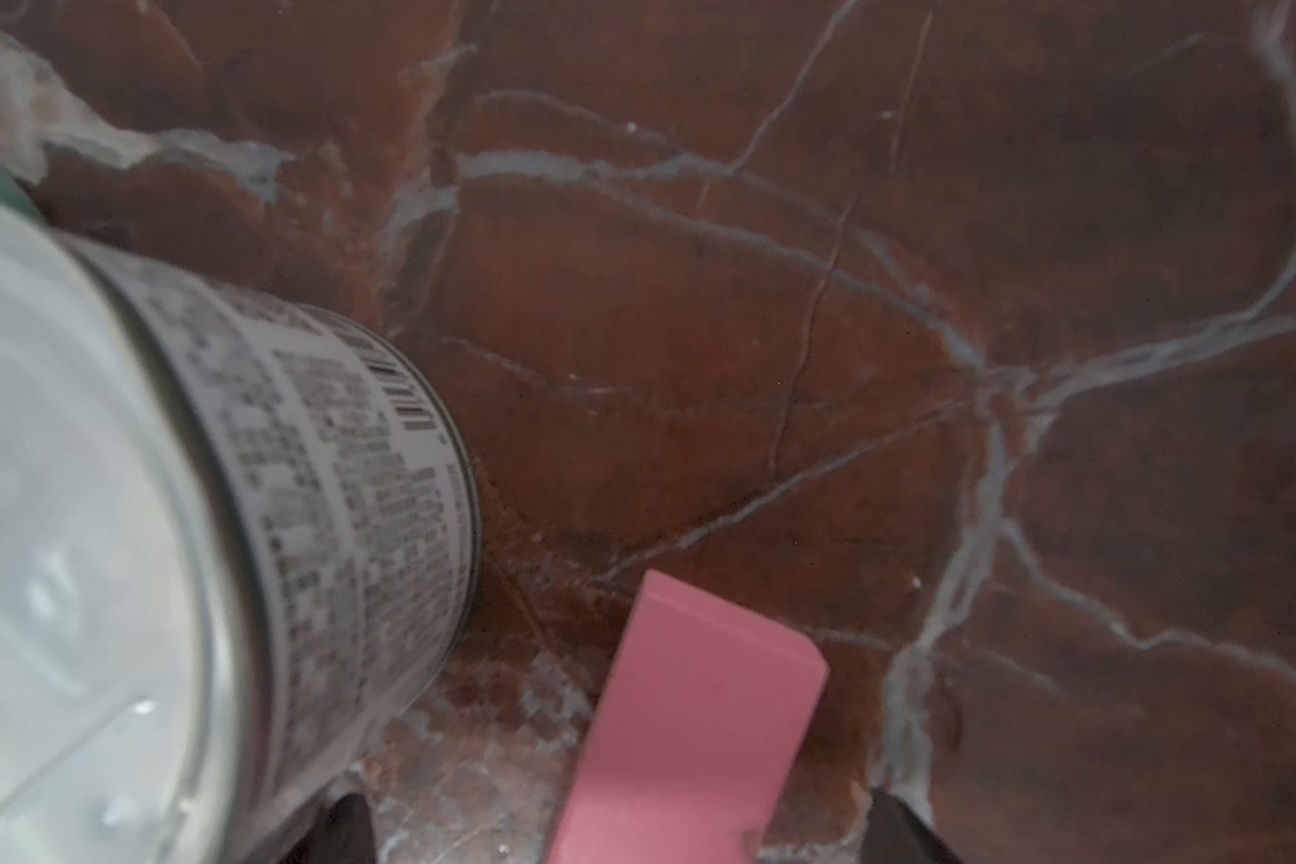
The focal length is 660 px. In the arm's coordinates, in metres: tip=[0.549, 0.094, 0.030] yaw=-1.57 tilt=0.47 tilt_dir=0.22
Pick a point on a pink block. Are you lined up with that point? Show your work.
Pink block: at (715, 677)
Spot straight below the gripper: (620, 811)
Error right in the picture ≈ 0.014 m
Error up in the picture ≈ 0.019 m
Picture right, in the arm's axes = (cos(yaw), sin(yaw)) = (cos(-1.57), sin(-1.57)) = (0.001, -1.000)
Picture up, in the arm's axes = (-sin(yaw), cos(yaw)) = (1.000, 0.001)
Move = error right × picture right + error up × picture up = 0.014 × (0.001, -1.000) + 0.019 × (1.000, 0.001) = (0.019, -0.014) m
Goal = tip + move = (0.549, 0.094) + (0.019, -0.014) = (0.568, 0.080) m
Length of the move = √(0.019² + (-0.014)²) = 0.024 m
Lined up (within 0.02 m)? 0.024 ≥ 0.02, so no
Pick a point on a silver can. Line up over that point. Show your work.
Silver can: at (95, 524)
Spot straight below the gripper: (620, 811)
Error right in the picture ≈ -0.037 m
Error up in the picture ≈ 0.045 m
Picture right, in the arm's axes = (cos(yaw), sin(yaw)) = (cos(-1.57), sin(-1.57)) = (0.001, -1.000)
Picture up, in the arm's axes = (-sin(yaw), cos(yaw)) = (1.000, 0.001)
Move = error right × picture right + error up × picture up = -0.037 × (0.001, -1.000) + 0.045 × (1.000, 0.001) = (0.045, 0.037) m
Goal = tip + move = (0.549, 0.094) + (0.045, 0.037) = (0.594, 0.131) m
Length of the move = √(0.045² + 0.037²) = 0.058 m
Lined up before the move (within 0.02 m)? 0.058 ≥ 0.02, so no
